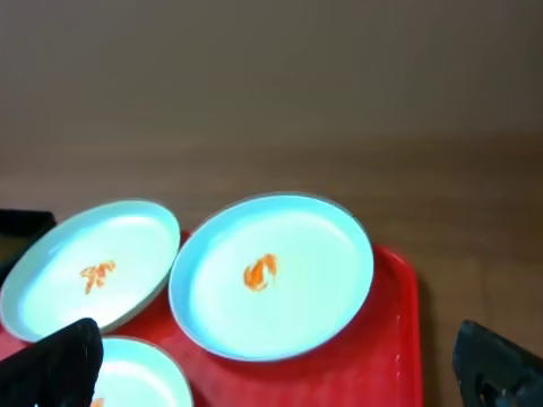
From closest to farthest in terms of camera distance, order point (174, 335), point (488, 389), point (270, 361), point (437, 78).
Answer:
1. point (488, 389)
2. point (270, 361)
3. point (174, 335)
4. point (437, 78)

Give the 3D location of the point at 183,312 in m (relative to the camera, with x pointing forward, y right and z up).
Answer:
(0.318, -0.075, -0.094)

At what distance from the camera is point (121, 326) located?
33.6cm

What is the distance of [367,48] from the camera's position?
0.533 metres

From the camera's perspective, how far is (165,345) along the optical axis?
313 millimetres

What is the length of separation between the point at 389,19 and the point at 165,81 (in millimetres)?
380

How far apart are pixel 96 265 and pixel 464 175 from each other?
17.82 inches

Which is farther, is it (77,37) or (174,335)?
(77,37)

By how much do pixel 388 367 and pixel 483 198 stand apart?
255mm

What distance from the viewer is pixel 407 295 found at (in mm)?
308

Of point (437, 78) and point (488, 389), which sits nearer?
point (488, 389)

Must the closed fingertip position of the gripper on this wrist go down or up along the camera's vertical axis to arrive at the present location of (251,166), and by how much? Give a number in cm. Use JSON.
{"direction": "up", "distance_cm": 9.1}

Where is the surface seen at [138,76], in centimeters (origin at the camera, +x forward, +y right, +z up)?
(65.2, -23.6, 22.6)

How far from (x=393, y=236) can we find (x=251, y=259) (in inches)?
5.97

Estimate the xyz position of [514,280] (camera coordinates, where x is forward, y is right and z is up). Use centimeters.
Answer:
(31.6, 21.3, -6.8)

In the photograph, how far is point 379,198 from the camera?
0.449 m

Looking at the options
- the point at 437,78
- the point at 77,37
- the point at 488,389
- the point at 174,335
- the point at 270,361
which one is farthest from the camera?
the point at 77,37

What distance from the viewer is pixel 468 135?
1.817ft

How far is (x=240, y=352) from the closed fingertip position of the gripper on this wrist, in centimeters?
21.3

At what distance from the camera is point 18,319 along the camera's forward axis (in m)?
0.348

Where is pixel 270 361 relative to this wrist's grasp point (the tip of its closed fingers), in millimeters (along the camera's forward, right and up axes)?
(171, -2, -80)

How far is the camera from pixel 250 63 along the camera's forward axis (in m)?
0.589

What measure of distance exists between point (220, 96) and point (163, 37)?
12.9cm

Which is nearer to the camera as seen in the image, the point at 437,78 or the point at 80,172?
the point at 437,78

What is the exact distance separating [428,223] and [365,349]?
17.8 cm

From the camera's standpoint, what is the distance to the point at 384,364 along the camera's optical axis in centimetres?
26.8

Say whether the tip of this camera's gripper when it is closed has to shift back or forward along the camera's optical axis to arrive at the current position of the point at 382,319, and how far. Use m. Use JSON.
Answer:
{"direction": "forward", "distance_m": 0.205}
